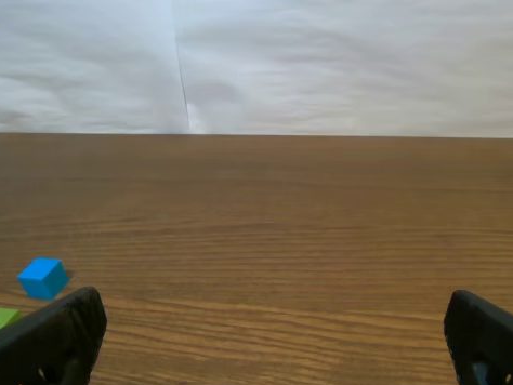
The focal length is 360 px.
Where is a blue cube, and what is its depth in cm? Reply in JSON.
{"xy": [41, 277], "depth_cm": 32.0}
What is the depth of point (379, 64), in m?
0.550
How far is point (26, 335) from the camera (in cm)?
7.2
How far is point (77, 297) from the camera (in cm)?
8.8
